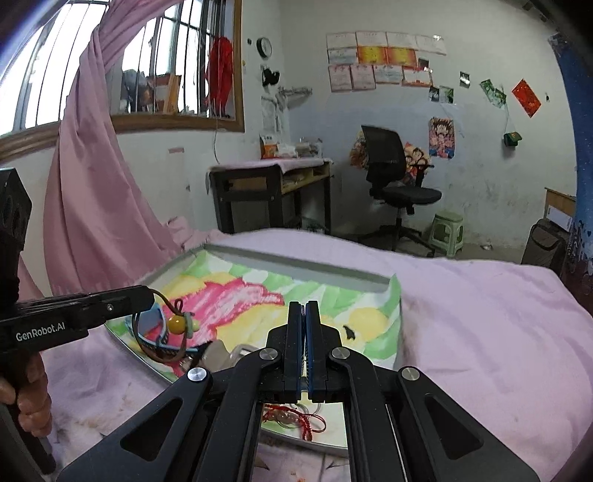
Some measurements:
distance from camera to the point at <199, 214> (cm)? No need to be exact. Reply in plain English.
Somewhere near 103 centimeters.
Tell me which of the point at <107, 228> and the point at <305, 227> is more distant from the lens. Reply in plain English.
It's the point at <305, 227>.
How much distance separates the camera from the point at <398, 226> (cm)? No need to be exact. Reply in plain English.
Roughly 167 centimeters from the viewpoint.
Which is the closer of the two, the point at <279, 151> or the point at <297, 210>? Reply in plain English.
The point at <279, 151>, by the look of it.
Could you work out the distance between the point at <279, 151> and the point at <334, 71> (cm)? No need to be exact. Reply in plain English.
They're about 104 centimeters apart.
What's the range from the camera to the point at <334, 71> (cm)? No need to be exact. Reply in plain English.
Estimated at 159 centimeters.
